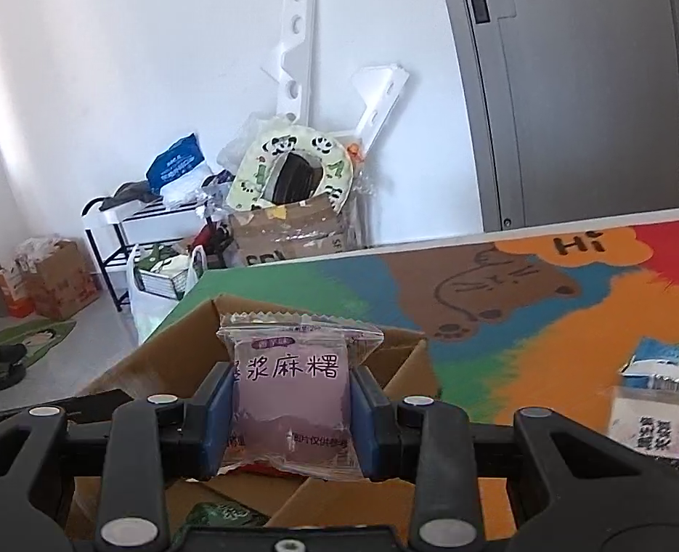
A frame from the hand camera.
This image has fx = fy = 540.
The distance from the camera to the point at [528, 309] is 0.44 meters.
The point at [357, 141] lies at roughly 1.80 meters from the camera.
The Euclidean distance from the point at [292, 176] to the point at [4, 75] measures 1.56 meters.
The distance between the camera and the point at [292, 176] comes out to 1.76 meters.
